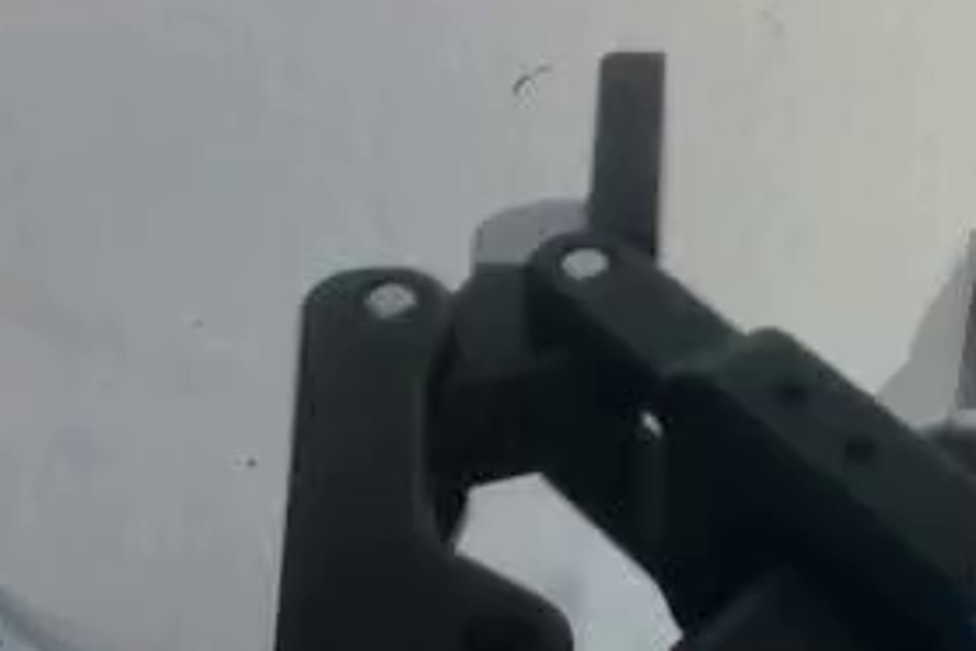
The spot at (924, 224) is zero centimetres above the tabletop.
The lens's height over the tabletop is fifty-one centimetres.
